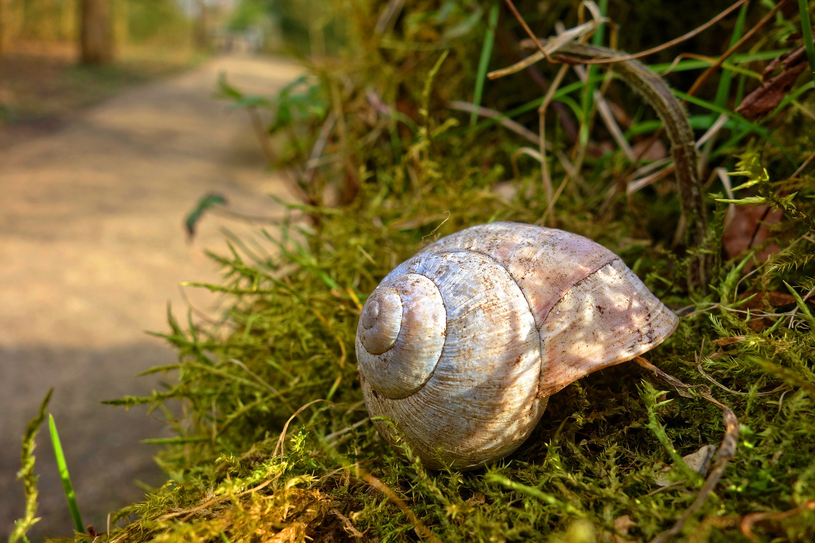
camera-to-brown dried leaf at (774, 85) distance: 9.5 cm.
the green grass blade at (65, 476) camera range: 8.8 cm.
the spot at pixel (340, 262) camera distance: 12.1 cm.
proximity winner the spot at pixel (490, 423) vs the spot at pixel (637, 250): The spot at pixel (490, 423).
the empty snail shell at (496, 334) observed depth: 7.8 cm.
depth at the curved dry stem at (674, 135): 9.6 cm.
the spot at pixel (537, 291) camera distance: 8.1 cm.
